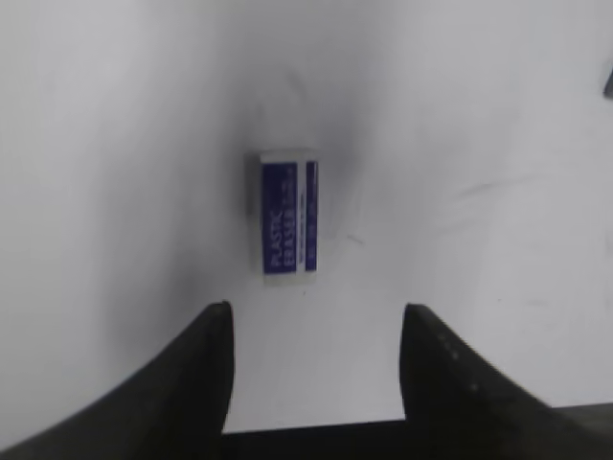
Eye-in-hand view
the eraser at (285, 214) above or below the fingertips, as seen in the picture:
above
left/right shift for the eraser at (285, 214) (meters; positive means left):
+0.01
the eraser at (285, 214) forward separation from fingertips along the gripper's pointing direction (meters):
0.05
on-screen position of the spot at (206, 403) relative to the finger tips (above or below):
below
